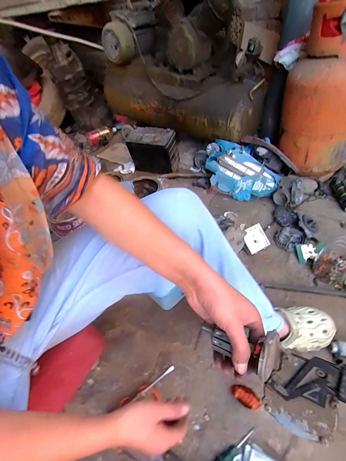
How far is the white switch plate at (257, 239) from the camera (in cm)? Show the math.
Opposite edges: (248, 227), (261, 250)
Real size ≈ 9.5 cm
Size in pixels = √((261 − 248)² + (250 − 227)²) = 26 px
Focal length ≈ 230 px
Depth = focal length × real size ÷ size in pixels = 230 × 9.5 ÷ 26 = 84.0 cm
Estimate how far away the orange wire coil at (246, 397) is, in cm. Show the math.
Opposite edges: (232, 384), (259, 408)
Real size ≈ 8.3 cm
Size in pixels = √((259 − 232)² + (408 − 384)²) = 36 px
Depth = focal length × real size ÷ size in pixels = 230 × 8.3 ÷ 36 = 53.0 cm
